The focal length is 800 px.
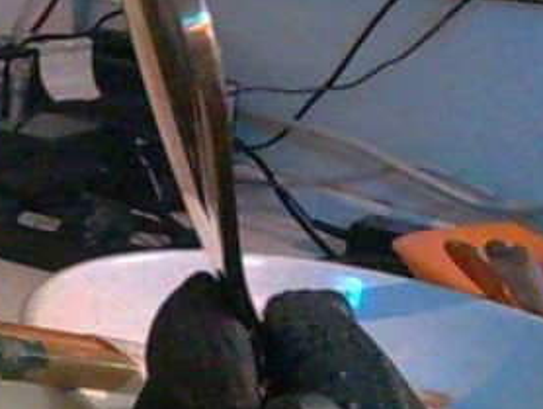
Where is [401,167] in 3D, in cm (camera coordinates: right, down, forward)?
(9.3, -2.6, 59.0)

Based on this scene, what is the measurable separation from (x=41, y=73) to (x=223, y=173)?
51.0 centimetres

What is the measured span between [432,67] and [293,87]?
0.374 ft

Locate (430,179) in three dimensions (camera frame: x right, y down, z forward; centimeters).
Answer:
(11.2, -1.7, 58.1)

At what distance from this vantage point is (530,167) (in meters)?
0.55

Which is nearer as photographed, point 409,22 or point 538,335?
point 538,335

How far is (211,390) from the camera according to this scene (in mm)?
71

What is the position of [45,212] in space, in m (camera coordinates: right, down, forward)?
(-0.126, 0.004, 0.431)

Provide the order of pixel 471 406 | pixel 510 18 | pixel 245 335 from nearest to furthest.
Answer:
pixel 245 335 < pixel 471 406 < pixel 510 18

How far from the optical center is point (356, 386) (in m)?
0.07

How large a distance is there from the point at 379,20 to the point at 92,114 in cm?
22.3

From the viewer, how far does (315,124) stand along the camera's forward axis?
24.98 inches

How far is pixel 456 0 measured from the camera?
574mm

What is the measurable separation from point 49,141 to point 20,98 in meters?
0.22

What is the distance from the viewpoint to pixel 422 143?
592 mm

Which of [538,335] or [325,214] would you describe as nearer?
[538,335]

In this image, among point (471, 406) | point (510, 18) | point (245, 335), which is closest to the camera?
point (245, 335)

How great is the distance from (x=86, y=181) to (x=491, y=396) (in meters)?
0.28

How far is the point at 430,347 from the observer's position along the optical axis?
0.25m

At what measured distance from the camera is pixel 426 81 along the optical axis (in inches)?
23.11

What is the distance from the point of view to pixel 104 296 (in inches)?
7.92

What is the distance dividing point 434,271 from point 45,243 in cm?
21.0
